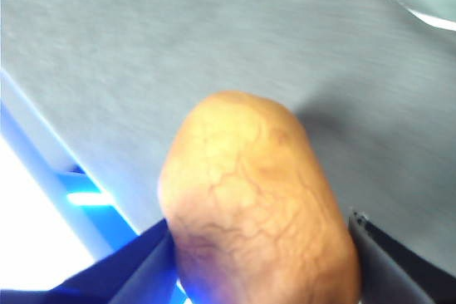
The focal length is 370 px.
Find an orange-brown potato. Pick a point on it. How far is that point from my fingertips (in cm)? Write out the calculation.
Where the fingertips would meet: at (272, 221), depth ≈ 13.4 cm
Orange-brown potato: at (267, 250), depth ≈ 8.8 cm
Ahead = object depth − fingertip depth = 8.8 − 13.4 = -4.6 cm
Right of the fingertips ≈ -0.1 cm
Down from the fingertips ≈ -0.2 cm
Total distance = √(ahead² + right² + down²) = √((-4.6)² + (-0.1)² + (-0.2)²) = 4.6 cm
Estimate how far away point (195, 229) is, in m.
0.096
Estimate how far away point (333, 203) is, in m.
0.106
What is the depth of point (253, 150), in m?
0.099
